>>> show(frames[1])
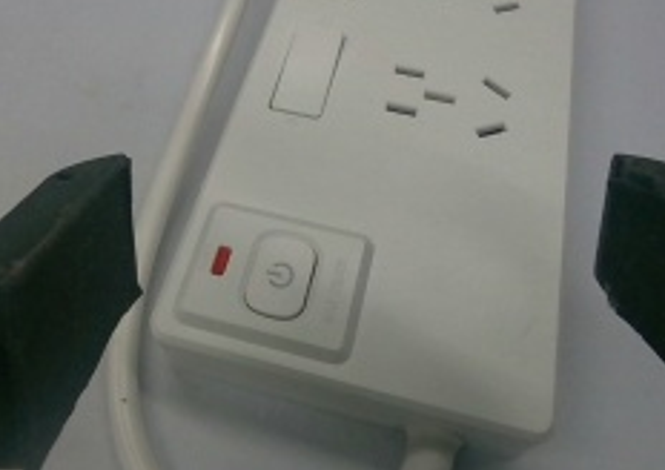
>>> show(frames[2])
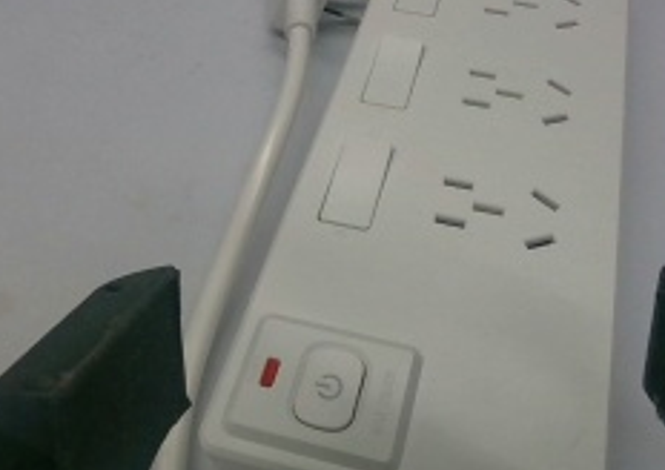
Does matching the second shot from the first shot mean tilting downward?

no

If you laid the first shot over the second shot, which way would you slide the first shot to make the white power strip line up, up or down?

down

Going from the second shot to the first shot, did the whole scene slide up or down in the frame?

up

